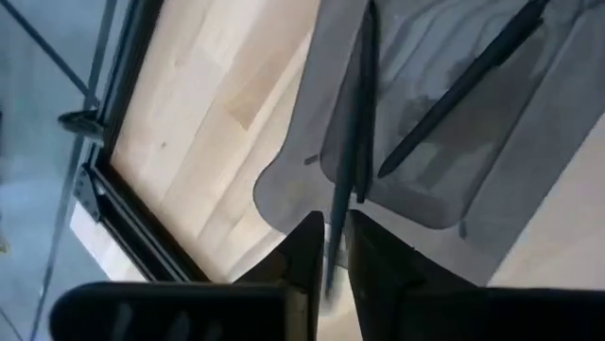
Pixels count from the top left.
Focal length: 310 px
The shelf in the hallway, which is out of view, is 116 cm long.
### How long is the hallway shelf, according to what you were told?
116 cm

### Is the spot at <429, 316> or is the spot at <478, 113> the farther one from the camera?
the spot at <478, 113>

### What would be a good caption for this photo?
Dark pen-like items and a grey tray on a wooden tabletop.

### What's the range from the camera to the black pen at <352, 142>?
25 centimeters

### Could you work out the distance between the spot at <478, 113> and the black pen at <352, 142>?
9 centimeters

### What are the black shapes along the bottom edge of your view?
My gripper's fingers

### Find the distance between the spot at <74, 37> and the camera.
176 centimeters

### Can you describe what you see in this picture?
I see a grey tray with slim, dark, pen-like objects in it on a light wooden surface, with a similar dark stick near the middle and a black metal frame to the left.

